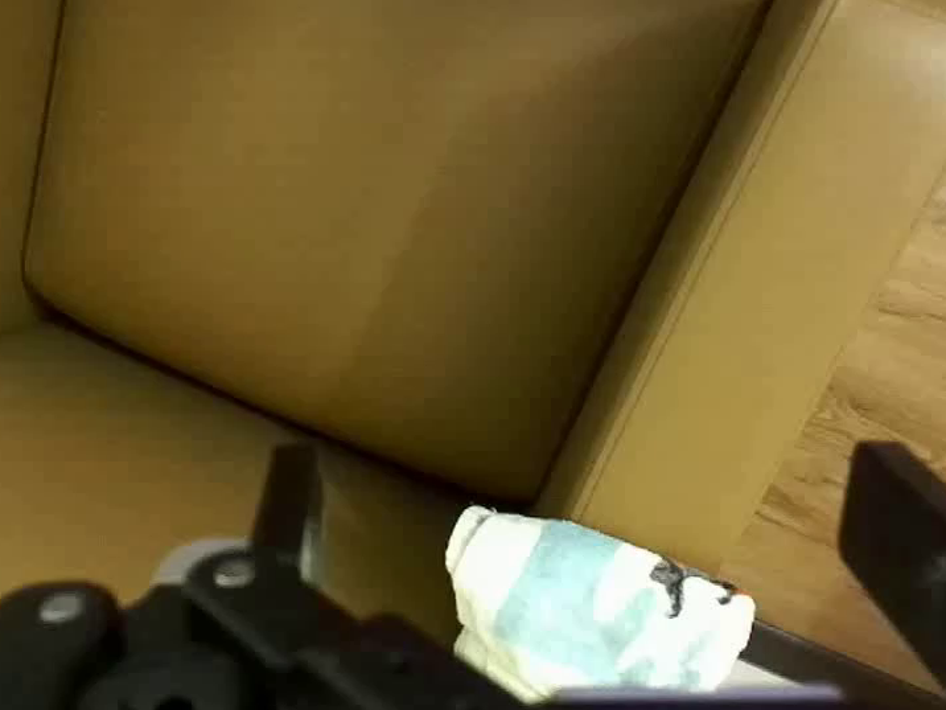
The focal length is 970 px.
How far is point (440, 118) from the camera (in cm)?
76.2
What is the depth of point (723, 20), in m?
0.711
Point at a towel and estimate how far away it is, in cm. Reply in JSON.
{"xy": [596, 599], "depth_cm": 59.4}
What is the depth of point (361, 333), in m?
0.849
